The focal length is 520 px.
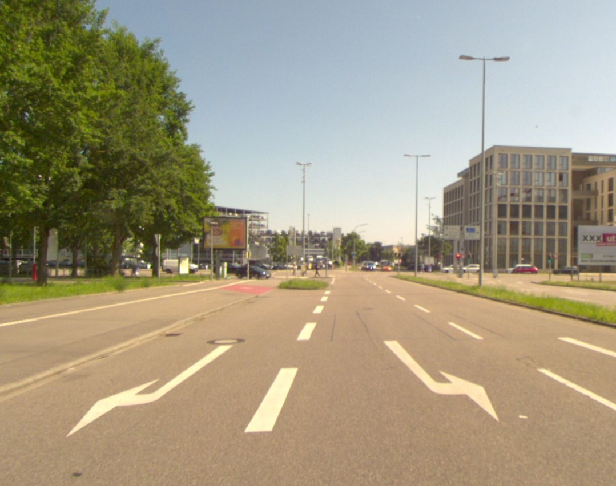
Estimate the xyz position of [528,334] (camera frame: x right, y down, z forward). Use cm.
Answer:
(507, 207, 1120)

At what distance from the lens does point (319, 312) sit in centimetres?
1768

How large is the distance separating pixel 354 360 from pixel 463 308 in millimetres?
10318

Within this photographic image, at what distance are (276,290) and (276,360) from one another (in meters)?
24.8

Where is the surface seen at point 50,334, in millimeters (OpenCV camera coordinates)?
(-5632, 2073, 12292)

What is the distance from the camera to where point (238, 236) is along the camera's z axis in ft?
147

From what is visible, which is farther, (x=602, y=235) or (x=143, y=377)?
(x=602, y=235)

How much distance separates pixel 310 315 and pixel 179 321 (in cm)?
412

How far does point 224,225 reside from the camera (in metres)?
45.0

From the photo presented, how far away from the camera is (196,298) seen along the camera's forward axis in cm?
2426

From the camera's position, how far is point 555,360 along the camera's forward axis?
812 cm

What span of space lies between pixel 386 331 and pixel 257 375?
509 centimetres

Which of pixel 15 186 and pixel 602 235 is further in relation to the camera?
pixel 602 235

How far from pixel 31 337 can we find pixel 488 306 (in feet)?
46.8

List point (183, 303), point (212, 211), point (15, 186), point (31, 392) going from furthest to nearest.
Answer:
1. point (212, 211)
2. point (15, 186)
3. point (183, 303)
4. point (31, 392)

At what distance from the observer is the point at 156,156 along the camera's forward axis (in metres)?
31.8

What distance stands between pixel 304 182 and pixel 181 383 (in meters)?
59.7

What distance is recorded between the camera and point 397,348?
9.84 m

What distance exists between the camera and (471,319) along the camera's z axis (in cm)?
1468

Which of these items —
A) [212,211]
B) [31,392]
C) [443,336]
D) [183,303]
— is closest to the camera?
[31,392]

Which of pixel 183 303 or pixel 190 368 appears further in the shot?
pixel 183 303

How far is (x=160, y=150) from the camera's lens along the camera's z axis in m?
32.7

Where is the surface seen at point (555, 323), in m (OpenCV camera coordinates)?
(6.68, 2.13, 13.09)
